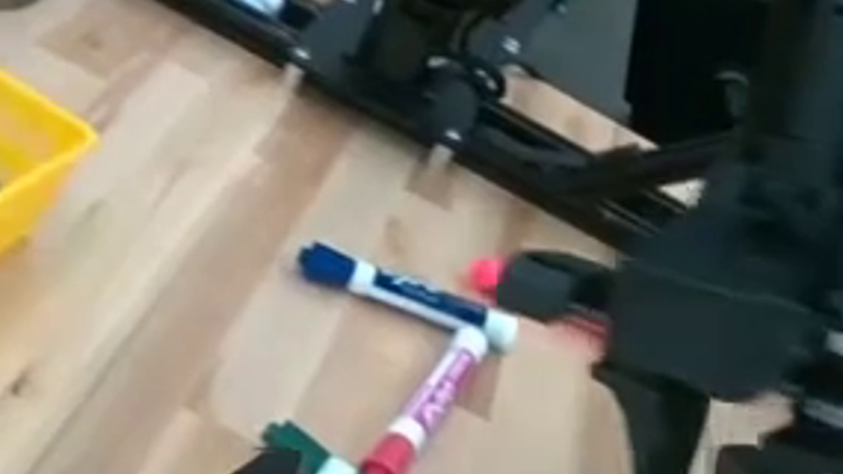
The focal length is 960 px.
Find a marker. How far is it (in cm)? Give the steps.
Pixel: (329, 271)
Endpoints: (300, 255), (516, 337)
Apparent span = √((516 − 300)² + (337 − 255)²) = 231 px
Actual span ≈ 12.2 cm
Depth = focal length × actual span ÷ apparent span = 960 × 12.2 ÷ 231 = 50.7 cm
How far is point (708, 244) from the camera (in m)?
0.27
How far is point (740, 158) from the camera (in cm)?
29.4
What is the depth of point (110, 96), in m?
0.53
